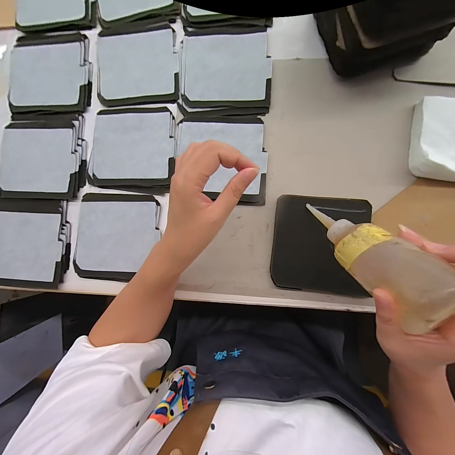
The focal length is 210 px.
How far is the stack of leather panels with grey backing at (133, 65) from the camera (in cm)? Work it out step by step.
Opposite edges: (96, 62), (179, 63)
True size ≈ 13.7 cm
Size in pixels = √((179 - 96)² + (63 - 62)²) = 83 px
Distance = focal length × true size / size in pixels = 210 × 13.7 / 83 = 34.7 cm
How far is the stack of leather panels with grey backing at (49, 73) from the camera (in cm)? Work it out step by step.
Opposite edges: (9, 73), (92, 73)
True size ≈ 14.1 cm
Size in pixels = 92 - 9 = 83 px
Distance = focal length × true size / size in pixels = 210 × 14.1 / 83 = 35.7 cm
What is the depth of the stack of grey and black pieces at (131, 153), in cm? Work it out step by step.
Opposite edges: (92, 148), (175, 148)
True size ≈ 13.3 cm
Size in pixels = 175 - 92 = 83 px
Distance = focal length × true size / size in pixels = 210 × 13.3 / 83 = 33.7 cm
